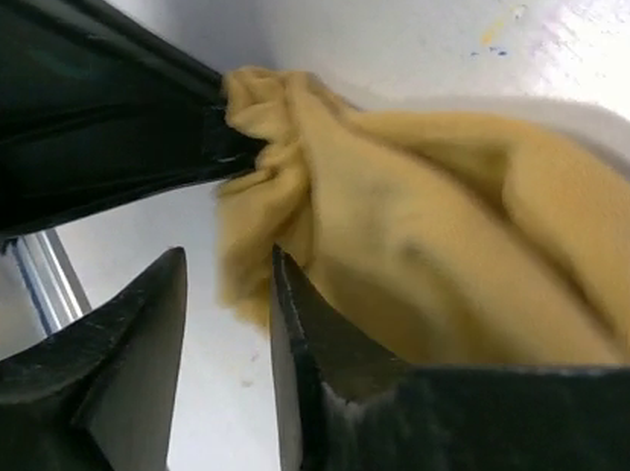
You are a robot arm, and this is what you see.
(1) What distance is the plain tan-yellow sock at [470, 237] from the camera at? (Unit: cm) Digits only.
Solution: 10.9
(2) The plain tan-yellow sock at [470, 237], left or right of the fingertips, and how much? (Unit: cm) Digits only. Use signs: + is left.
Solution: -4.6
